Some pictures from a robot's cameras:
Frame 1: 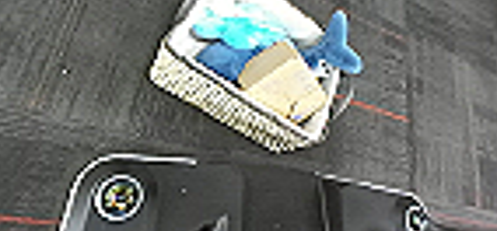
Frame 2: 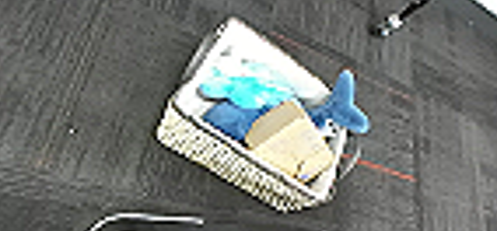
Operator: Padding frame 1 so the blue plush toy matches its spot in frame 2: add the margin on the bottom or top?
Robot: top
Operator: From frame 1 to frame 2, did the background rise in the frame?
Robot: no
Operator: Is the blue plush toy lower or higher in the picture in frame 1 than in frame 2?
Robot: higher
